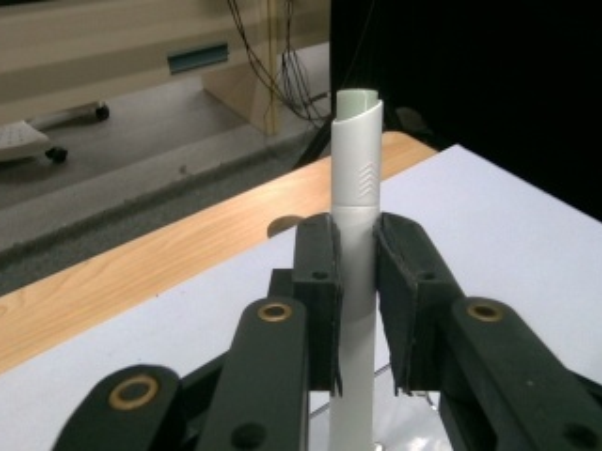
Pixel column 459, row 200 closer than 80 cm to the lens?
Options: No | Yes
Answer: Yes
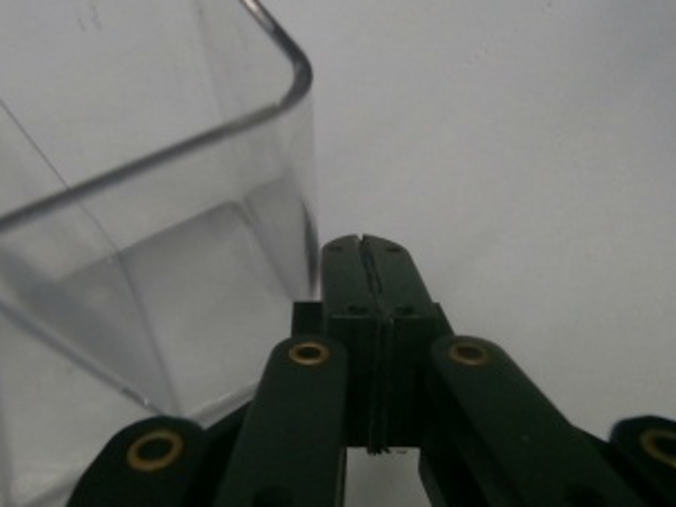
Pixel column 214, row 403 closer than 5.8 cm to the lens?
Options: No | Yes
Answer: No
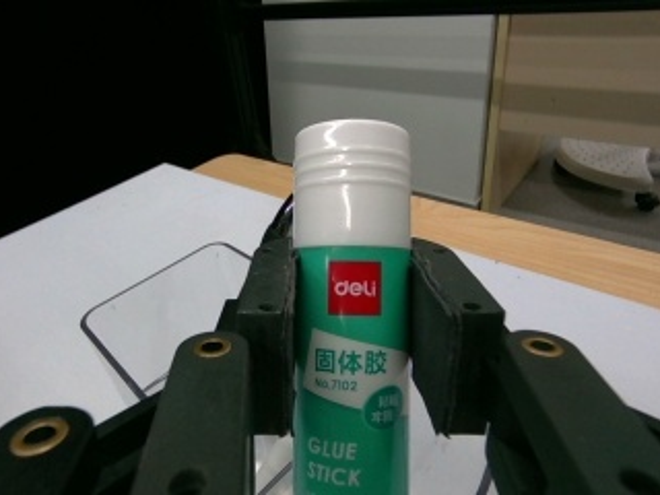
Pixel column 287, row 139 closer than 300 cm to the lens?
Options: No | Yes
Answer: Yes
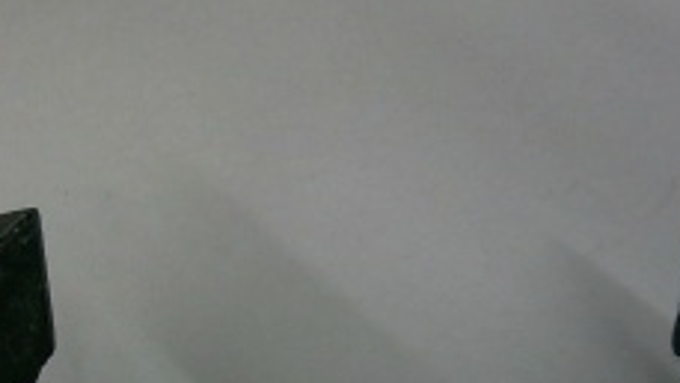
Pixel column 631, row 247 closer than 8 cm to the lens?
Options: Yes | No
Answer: No
